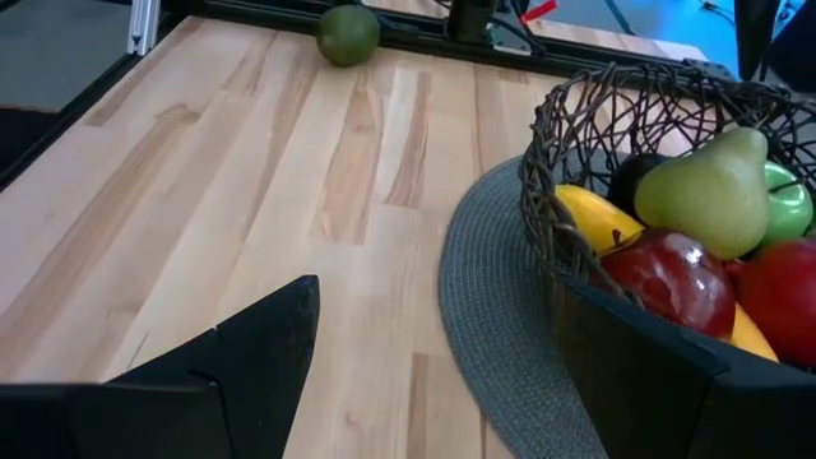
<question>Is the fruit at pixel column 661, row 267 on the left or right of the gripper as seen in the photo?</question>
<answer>Right</answer>
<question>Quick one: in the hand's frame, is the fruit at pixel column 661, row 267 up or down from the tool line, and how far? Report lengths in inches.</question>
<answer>Down: 1.9 inches</answer>
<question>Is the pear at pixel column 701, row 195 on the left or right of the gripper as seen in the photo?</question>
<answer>Right</answer>
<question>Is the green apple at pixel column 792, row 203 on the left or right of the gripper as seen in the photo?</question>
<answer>Right</answer>
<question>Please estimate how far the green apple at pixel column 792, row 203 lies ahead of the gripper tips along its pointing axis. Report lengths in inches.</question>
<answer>7.4 inches</answer>
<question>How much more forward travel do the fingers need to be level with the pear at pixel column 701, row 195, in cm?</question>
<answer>15.6 centimeters</answer>
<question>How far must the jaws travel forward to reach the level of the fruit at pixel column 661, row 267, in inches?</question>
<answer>4.6 inches</answer>
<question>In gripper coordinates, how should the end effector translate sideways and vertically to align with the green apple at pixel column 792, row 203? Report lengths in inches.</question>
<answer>Right: 10.5 inches / down: 1.3 inches</answer>
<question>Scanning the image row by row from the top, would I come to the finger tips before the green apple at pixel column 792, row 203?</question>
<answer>No</answer>
